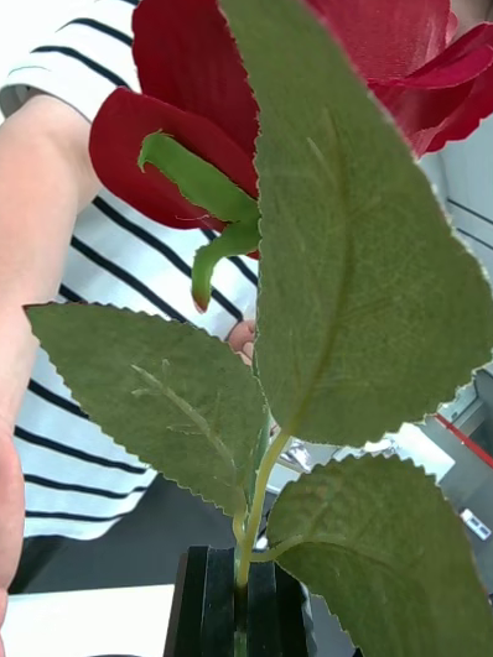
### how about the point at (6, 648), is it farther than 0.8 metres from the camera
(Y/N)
N.

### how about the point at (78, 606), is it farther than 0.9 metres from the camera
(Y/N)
N.

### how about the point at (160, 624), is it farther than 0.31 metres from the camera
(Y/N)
Y.

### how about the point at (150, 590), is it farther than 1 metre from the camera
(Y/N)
N.

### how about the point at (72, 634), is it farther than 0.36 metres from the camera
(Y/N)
Y.

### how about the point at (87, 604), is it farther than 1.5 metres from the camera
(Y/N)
N.

